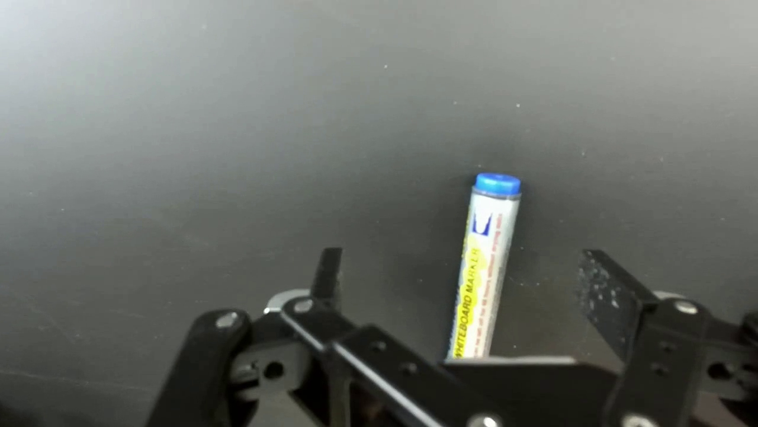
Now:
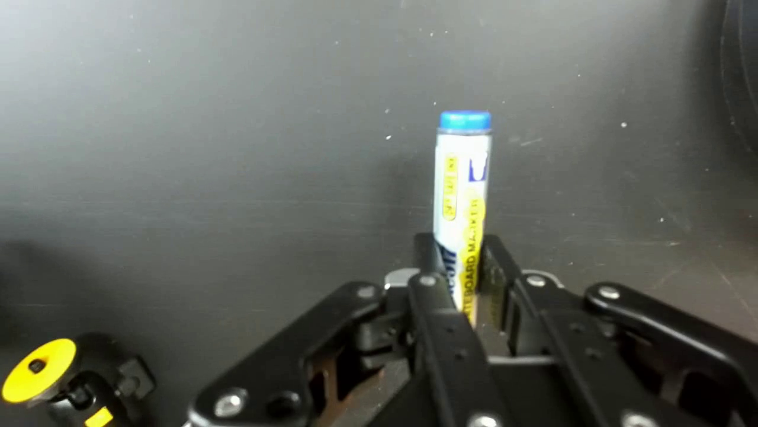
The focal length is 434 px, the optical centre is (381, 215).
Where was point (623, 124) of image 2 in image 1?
hidden
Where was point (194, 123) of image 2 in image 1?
hidden
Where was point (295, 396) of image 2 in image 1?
on the gripper
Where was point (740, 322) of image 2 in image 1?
out of view
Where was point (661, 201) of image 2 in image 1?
out of view
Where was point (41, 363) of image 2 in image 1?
out of view
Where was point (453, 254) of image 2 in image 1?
moved
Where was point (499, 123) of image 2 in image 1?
hidden
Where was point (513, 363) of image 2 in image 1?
on the gripper
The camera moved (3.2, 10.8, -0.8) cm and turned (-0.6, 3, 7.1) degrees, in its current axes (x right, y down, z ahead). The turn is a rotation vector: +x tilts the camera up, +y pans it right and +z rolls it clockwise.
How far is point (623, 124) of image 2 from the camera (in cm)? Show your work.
Same point in image 1: hidden, so can't triangulate
Depth by eye ~ 22.3 cm
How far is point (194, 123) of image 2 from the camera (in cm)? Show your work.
Same point in image 1: hidden, so can't triangulate
Depth by eye ~ 21.5 cm
